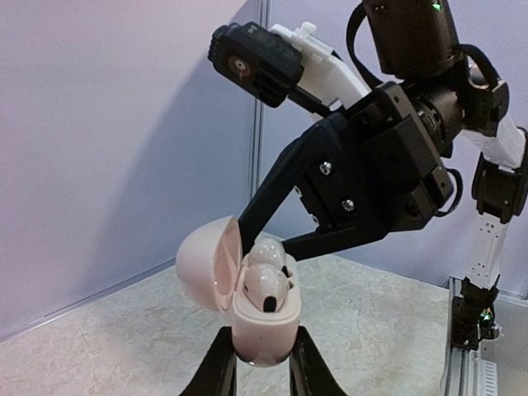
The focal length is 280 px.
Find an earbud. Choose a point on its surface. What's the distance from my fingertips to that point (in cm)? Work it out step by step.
Where the fingertips would meet: at (262, 339), depth ≈ 9.3 cm
Earbud: at (266, 285), depth ≈ 7.7 cm
Forward = object depth - fingertip depth = 7.7 - 9.3 = -1.6 cm
Right of the fingertips ≈ 0.1 cm
Down from the fingertips ≈ -2.7 cm
Straight-line distance = √(forward² + right² + down²) = √((-1.6)² + 0.1² + (-2.7)²) = 3.1 cm
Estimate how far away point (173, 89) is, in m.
0.663
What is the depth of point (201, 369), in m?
0.066
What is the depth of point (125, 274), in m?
0.646
